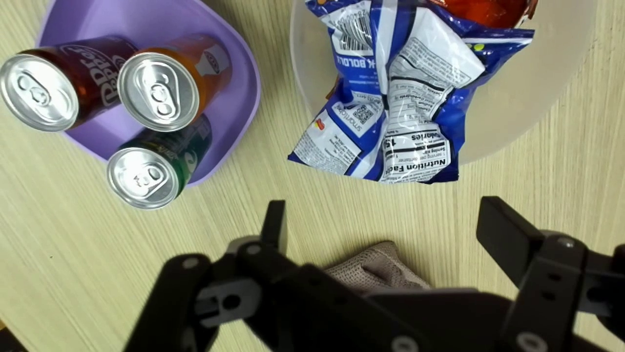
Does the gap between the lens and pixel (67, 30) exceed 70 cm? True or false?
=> false
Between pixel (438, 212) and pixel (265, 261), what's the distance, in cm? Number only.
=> 34.0
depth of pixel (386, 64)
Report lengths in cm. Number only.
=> 21.4
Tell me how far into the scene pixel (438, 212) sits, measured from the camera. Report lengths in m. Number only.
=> 0.406
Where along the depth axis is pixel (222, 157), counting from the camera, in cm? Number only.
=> 34.8
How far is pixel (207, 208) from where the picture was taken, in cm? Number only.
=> 41.2
